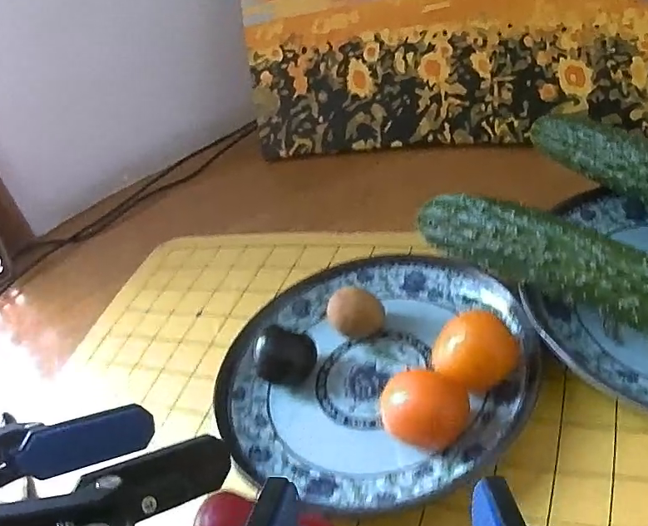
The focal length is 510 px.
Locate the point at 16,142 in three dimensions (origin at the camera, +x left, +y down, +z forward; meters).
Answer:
(0.337, -0.146, 0.481)

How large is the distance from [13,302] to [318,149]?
0.320 metres

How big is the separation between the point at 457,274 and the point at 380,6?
0.254m

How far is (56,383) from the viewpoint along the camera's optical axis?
301 mm

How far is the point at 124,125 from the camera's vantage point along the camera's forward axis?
51.7cm

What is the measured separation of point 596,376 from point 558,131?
15.9 centimetres

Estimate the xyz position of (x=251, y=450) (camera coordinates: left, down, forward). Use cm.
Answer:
(3.2, 7.8, 20.5)

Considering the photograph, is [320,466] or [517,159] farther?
[517,159]

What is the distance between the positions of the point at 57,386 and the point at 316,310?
0.595 feet

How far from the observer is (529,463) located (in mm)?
174

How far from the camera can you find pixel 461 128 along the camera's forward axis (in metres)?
0.391

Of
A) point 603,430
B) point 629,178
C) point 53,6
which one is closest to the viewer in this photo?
point 603,430

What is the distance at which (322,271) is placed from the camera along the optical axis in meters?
0.279

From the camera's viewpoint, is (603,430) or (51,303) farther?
(51,303)

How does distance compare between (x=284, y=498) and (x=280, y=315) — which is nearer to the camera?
(x=284, y=498)

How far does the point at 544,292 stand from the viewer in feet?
0.732

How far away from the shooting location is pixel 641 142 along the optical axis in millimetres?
232

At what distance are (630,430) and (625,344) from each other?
4.2 centimetres

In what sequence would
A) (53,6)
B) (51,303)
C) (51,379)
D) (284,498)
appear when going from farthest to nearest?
1. (53,6)
2. (51,303)
3. (51,379)
4. (284,498)

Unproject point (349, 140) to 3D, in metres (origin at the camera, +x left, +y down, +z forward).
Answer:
(-0.020, -0.106, 0.431)

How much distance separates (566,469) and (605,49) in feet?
1.026

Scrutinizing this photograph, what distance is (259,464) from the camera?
197mm

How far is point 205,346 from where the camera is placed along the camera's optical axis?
28.2 cm
